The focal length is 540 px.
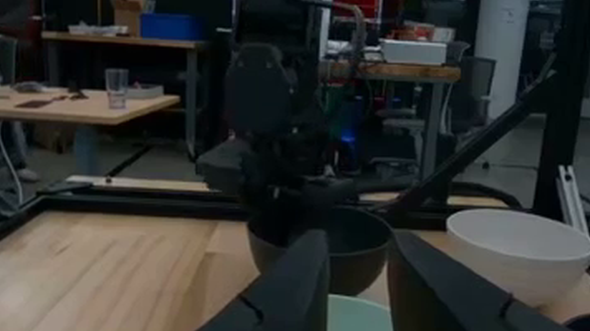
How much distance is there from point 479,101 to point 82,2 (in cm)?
357.3

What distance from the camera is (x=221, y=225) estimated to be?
29.58 inches

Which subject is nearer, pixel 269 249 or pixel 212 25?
pixel 269 249

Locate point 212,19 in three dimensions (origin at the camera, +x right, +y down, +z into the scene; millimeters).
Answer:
(-710, -1278, 4722)

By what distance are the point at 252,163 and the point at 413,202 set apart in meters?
0.420

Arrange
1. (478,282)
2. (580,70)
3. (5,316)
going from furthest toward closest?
1. (580,70)
2. (5,316)
3. (478,282)

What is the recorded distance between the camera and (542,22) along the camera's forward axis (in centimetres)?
503.6

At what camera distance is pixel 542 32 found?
5.041 metres

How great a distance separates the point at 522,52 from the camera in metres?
5.045

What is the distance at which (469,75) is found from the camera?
466.1 centimetres

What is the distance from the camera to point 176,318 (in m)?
0.493

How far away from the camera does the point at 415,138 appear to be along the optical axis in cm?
314.1

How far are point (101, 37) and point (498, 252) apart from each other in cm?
428.6

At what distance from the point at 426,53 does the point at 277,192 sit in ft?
7.304

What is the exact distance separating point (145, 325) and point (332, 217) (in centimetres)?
21.7

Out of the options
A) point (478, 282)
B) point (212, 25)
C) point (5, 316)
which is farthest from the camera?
point (212, 25)

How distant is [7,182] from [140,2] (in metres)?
1.894

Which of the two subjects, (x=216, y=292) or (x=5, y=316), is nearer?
(x=5, y=316)

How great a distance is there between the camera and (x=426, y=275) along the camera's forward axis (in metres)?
0.081

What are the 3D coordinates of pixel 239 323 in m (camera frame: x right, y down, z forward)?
(-0.007, 0.020, 0.067)

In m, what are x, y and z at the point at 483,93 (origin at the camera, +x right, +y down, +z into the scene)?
(1.663, -0.635, 4.667)

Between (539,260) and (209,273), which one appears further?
(209,273)

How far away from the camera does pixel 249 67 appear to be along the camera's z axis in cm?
45.7
